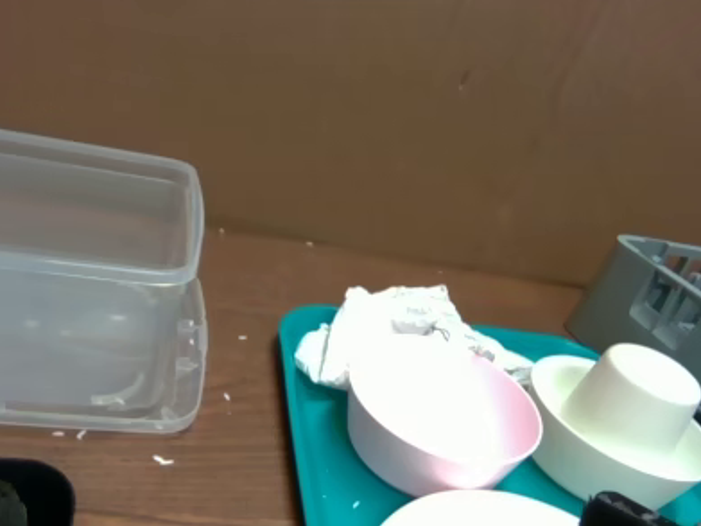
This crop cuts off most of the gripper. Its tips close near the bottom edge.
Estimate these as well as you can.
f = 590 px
how much do we shift the wrist sideways to center the fingers on the tub @ (115, 352)
11.3 cm to the left.

Relative to the gripper, is the bowl @ (436, 420) on the left? Reply YES or NO.
NO.

How much more must the gripper move forward for its fingers to be level with the tub @ (115, 352)?
Roughly 23.1 cm.

